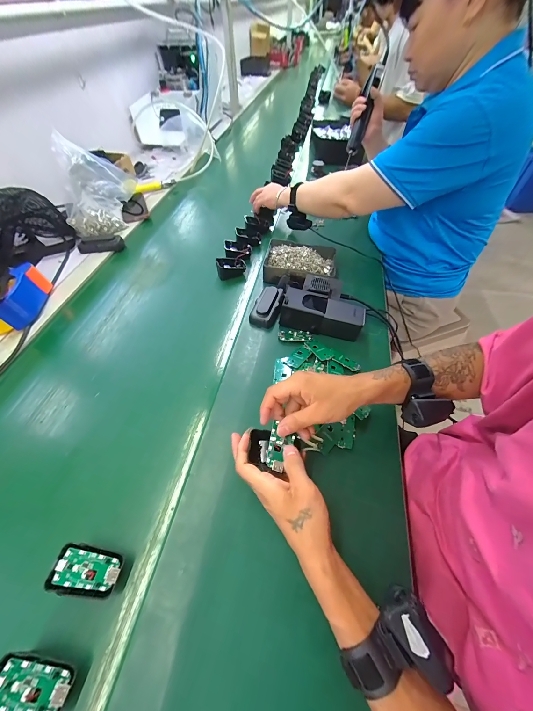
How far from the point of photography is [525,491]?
244 millimetres

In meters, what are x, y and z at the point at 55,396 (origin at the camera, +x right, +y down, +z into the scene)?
(-0.473, 0.092, 0.603)

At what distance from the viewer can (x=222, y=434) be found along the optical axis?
1.390ft

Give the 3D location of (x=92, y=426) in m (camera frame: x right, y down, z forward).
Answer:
(-0.404, 0.165, 0.625)

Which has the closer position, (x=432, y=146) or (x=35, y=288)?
(x=432, y=146)

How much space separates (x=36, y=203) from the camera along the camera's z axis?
0.679 meters

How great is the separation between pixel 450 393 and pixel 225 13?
187.5cm

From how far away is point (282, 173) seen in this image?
38.75 inches

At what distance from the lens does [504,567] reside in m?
0.268

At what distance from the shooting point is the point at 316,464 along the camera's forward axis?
39.6 cm

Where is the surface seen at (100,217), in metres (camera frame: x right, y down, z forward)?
(-0.460, -0.382, 0.746)

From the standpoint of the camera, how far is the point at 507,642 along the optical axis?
0.281 meters

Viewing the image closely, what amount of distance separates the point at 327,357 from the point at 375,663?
36.8cm

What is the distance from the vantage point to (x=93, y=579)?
0.299 metres

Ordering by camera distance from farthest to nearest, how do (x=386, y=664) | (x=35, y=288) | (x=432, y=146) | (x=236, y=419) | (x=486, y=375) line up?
(x=35, y=288)
(x=432, y=146)
(x=236, y=419)
(x=486, y=375)
(x=386, y=664)

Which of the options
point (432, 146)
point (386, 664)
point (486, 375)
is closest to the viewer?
point (386, 664)

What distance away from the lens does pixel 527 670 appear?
0.254 meters

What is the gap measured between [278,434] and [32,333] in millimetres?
564

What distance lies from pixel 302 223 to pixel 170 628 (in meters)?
0.782

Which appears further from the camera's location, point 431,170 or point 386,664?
point 431,170

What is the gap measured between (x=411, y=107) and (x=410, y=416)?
151.1cm

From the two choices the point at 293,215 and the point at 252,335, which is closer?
the point at 252,335

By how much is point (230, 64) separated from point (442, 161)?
55.93 inches
